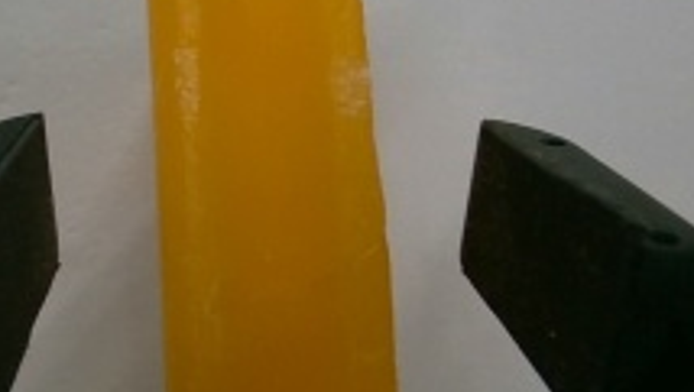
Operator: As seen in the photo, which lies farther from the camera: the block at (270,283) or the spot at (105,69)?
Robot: Looks like the spot at (105,69).
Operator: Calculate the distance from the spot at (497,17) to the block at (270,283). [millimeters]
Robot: Just about 110 mm.
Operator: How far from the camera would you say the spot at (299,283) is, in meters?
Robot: Roughly 0.088 m from the viewpoint.
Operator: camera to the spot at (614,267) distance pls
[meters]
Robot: Maybe 0.084 m.
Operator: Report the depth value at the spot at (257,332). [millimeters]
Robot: Close to 87 mm.
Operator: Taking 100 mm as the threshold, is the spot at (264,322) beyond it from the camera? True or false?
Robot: false
